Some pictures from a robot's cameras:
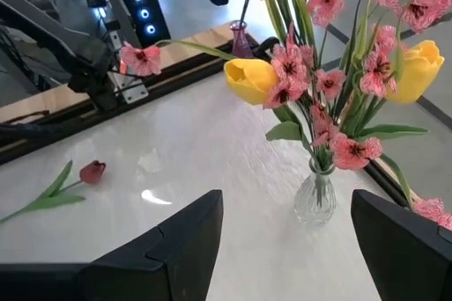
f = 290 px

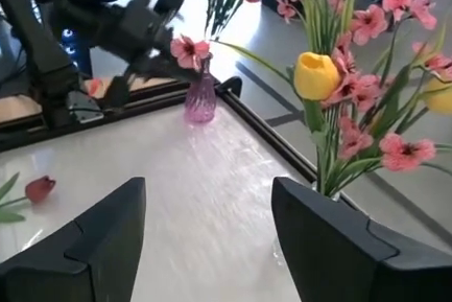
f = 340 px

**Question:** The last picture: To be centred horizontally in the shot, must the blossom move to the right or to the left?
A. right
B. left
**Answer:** B. left

